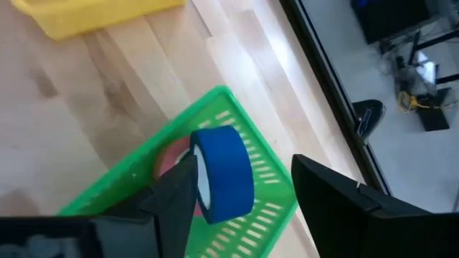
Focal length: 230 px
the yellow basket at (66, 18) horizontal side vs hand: left
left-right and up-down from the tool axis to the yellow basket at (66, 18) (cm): left by 10.5 and up by 6.9
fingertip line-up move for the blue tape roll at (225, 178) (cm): left by 1.2 and down by 0.7
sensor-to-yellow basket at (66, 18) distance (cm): 13.5
